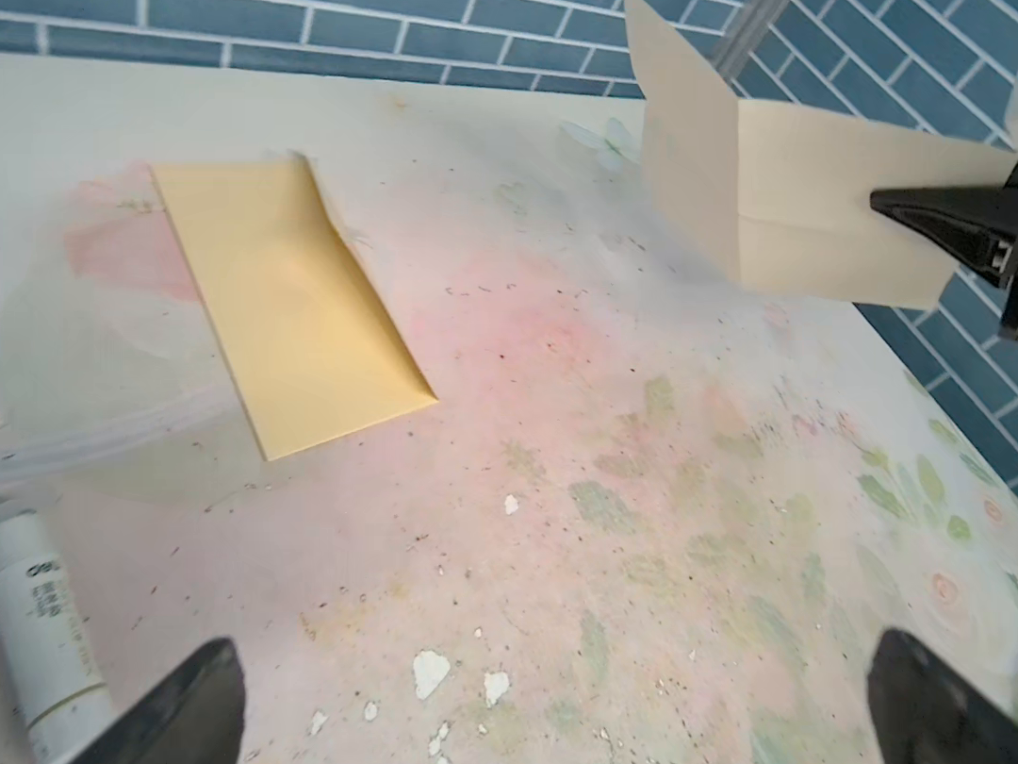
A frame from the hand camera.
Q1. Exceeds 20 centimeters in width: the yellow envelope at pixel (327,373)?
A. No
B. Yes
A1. A.

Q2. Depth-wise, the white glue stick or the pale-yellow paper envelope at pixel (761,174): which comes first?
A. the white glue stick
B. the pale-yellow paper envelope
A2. A.

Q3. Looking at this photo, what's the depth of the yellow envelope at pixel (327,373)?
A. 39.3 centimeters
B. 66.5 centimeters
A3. A.

